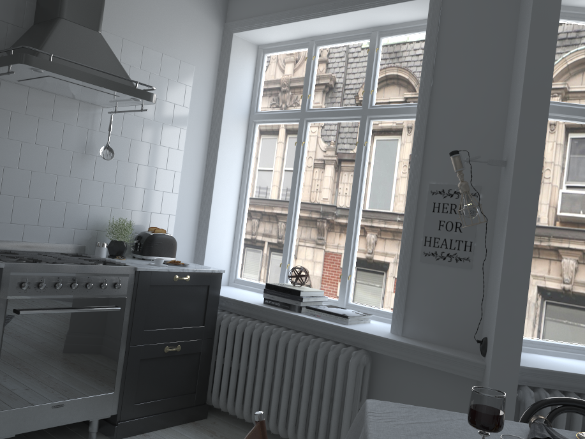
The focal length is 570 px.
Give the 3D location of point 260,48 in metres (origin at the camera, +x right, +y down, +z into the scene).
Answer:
(-0.27, -1.44, 4.74)

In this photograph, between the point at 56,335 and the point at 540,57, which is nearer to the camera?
the point at 540,57

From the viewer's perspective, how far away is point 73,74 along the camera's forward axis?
9.94 feet

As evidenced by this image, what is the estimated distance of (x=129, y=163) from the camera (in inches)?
157

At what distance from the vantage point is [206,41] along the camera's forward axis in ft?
14.5

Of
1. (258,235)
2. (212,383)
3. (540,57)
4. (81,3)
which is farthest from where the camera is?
(258,235)

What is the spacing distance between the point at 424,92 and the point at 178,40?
194 cm

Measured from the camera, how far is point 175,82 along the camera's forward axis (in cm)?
424

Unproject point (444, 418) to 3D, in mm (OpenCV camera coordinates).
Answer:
(485, 636, 1817)

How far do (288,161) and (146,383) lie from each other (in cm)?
196

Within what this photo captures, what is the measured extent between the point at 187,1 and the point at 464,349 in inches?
124

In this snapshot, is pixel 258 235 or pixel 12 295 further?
pixel 258 235

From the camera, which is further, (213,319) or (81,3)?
(213,319)

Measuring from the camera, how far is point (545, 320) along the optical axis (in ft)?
10.9

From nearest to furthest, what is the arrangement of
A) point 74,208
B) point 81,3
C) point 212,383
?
point 81,3, point 74,208, point 212,383

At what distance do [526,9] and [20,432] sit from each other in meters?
3.38

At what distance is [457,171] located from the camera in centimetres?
291

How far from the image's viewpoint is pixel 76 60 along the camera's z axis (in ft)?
10.4

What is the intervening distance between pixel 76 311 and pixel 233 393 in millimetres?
1277

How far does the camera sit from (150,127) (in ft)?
13.5

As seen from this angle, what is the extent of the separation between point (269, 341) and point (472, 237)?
4.87 ft

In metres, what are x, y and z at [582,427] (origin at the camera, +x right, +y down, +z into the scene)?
(1.47, 1.06, 2.89)

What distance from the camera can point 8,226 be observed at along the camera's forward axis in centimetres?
340
